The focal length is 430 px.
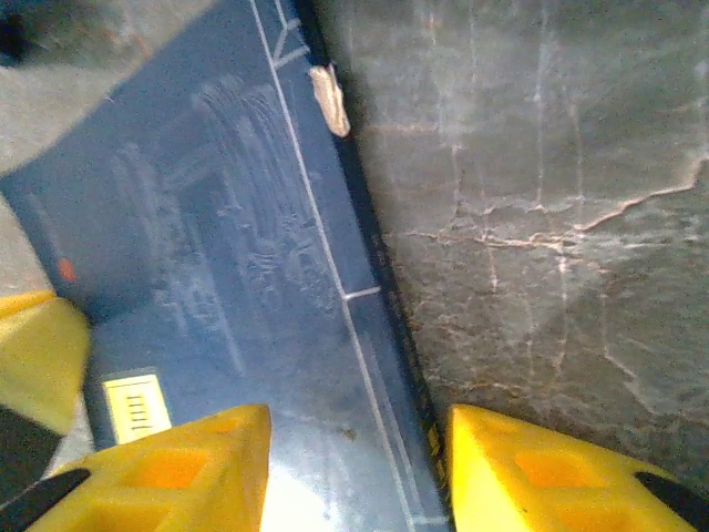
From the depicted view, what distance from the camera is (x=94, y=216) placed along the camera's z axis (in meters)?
0.13

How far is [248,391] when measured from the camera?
11.7 centimetres

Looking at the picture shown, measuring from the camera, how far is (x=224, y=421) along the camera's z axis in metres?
0.08

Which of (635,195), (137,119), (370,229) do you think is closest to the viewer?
(635,195)

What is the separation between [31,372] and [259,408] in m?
0.08

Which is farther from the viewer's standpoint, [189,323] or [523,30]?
[189,323]

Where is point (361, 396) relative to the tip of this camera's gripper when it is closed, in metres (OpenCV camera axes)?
(0.000, -0.005, 0.006)

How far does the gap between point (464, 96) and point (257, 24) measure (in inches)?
1.82

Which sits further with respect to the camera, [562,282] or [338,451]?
[338,451]

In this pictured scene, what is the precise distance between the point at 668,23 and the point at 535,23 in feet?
0.06

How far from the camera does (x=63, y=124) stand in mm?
150

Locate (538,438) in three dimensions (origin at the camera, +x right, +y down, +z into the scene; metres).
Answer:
(0.031, 0.030, 0.075)

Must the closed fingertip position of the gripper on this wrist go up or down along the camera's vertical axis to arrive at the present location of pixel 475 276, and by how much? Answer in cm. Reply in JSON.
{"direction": "up", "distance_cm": 3.2}

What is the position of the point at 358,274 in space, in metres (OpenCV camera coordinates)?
(0.000, 0.003, 0.092)

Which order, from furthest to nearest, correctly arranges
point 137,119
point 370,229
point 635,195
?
point 137,119 → point 370,229 → point 635,195

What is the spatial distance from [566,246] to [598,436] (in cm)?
3.5

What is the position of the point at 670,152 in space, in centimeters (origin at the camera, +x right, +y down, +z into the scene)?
(4.7, -1.6, 6.4)

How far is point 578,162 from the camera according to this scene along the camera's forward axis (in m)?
0.07

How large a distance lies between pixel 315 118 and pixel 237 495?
71 mm

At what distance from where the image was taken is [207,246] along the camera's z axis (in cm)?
11.2

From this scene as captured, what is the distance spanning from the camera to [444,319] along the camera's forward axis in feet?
0.29

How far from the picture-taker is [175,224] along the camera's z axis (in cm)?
11.6

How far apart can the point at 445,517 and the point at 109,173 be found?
0.417ft

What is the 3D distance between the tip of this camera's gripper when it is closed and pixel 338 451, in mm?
18

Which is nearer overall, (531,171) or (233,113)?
(531,171)

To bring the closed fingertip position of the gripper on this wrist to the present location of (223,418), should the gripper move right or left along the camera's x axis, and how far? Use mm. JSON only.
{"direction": "left", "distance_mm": 26}

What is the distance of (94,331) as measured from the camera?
15.0cm
